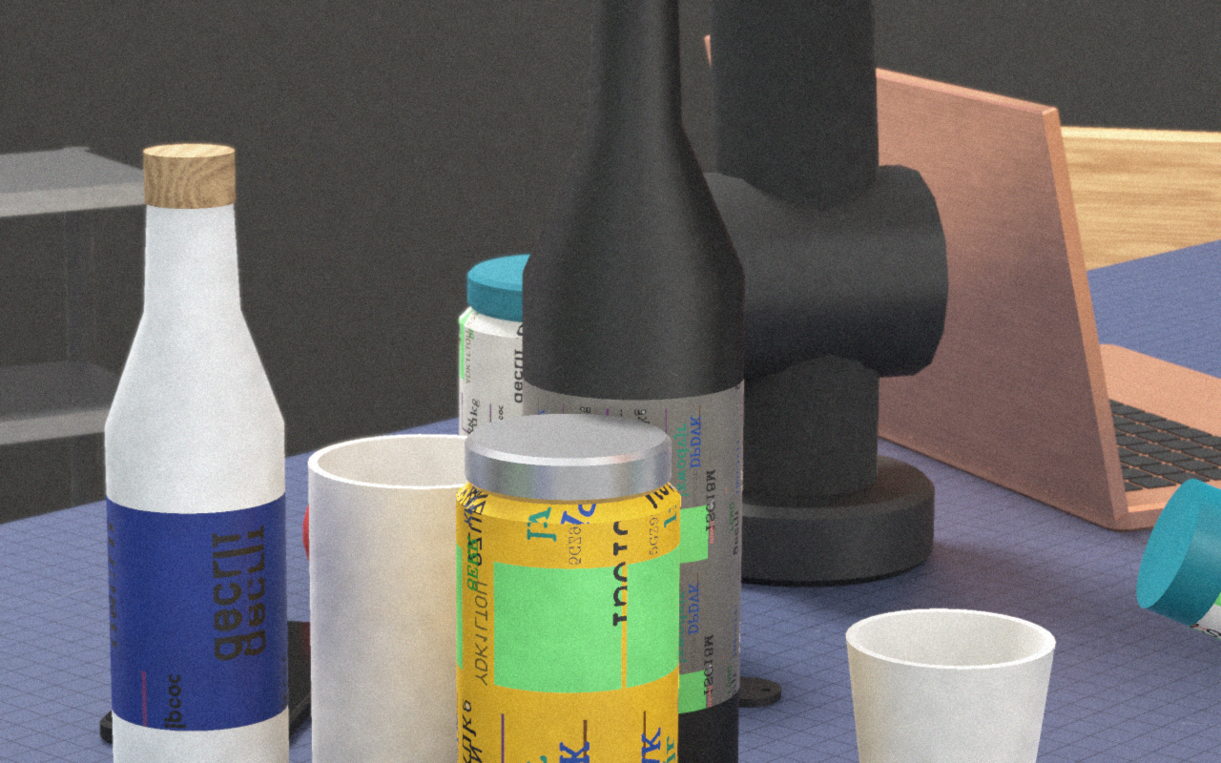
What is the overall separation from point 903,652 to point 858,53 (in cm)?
40.3

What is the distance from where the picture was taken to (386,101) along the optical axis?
14.852 ft

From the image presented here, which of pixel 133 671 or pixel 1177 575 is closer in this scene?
pixel 1177 575

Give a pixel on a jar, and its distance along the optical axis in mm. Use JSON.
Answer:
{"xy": [568, 592], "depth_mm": 1075}

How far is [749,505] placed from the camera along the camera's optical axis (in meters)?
1.461

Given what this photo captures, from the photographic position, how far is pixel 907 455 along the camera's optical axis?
66.98 inches

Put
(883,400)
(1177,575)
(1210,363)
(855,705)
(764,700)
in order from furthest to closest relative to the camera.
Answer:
(1210,363) → (883,400) → (764,700) → (855,705) → (1177,575)

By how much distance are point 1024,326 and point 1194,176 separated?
1.108 meters

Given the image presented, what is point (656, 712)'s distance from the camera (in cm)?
109.9

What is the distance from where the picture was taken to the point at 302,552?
1514 mm

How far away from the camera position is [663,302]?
3.704 feet

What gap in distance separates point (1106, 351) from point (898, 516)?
1.494 feet

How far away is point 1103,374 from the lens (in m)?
1.531

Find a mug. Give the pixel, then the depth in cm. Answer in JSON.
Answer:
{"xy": [384, 599], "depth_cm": 118.2}

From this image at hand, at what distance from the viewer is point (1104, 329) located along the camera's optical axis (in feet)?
6.608

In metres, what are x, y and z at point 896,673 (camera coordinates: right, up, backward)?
(0.090, -0.092, -1.079)

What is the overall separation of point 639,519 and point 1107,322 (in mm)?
1000

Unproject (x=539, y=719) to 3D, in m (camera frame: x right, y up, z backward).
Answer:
(-0.023, -0.107, -1.085)

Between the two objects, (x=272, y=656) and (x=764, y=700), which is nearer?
(x=272, y=656)
